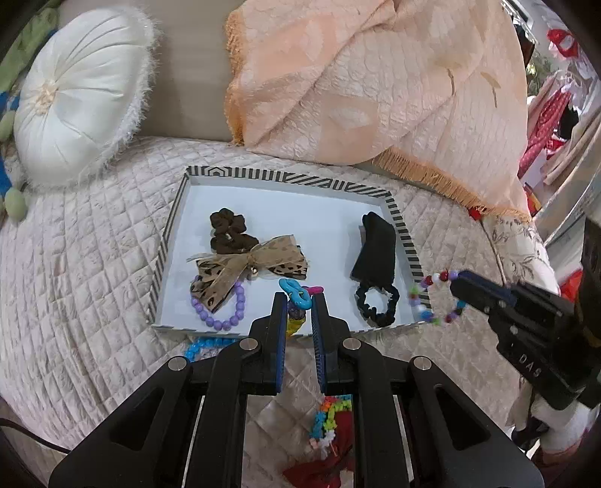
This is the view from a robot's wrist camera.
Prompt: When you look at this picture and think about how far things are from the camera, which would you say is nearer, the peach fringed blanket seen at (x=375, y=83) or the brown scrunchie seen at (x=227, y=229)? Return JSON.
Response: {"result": "brown scrunchie"}

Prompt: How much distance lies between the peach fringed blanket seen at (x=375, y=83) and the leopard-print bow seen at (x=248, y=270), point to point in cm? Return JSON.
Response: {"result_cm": 36.7}

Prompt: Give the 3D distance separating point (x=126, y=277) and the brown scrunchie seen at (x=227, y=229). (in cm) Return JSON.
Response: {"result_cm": 14.4}

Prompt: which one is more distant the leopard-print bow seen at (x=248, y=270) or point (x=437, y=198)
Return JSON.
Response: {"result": "point (x=437, y=198)"}

